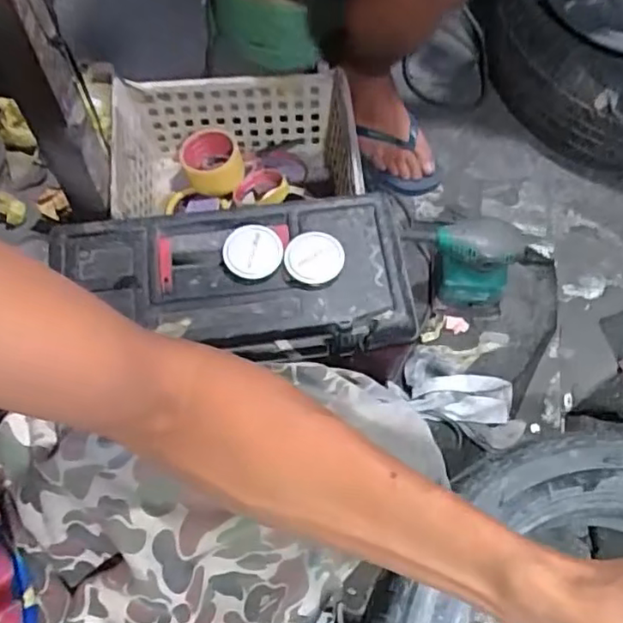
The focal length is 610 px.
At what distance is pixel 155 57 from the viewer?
4.788 feet

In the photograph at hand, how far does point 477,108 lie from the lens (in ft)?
3.65

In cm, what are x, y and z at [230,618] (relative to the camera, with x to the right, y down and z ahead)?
(-6.0, 23.4, 44.0)

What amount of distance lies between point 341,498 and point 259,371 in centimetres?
8.9

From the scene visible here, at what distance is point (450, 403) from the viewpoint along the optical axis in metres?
0.83

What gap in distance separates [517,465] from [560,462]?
0.05 meters

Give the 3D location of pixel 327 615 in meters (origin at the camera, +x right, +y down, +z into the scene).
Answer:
(0.021, 0.372, 0.702)

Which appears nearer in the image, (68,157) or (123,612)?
(123,612)

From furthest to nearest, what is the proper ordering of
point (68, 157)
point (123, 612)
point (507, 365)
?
point (507, 365)
point (68, 157)
point (123, 612)

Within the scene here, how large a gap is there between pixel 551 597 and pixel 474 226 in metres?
0.66

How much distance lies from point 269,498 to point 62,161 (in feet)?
2.00

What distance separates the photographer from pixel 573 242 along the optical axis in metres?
0.99

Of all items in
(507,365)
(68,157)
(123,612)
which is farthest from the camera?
(507,365)

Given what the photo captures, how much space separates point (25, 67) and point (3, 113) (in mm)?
428

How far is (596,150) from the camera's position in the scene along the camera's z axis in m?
1.01

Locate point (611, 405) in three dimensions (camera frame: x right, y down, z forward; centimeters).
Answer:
(43.0, 13.8, 84.1)

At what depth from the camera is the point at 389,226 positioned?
73.8 centimetres

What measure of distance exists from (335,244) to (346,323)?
0.311 feet

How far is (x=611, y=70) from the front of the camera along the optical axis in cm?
91.2

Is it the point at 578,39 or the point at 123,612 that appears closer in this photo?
the point at 123,612

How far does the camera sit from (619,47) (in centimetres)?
88.9

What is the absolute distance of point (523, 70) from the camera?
1.04 meters
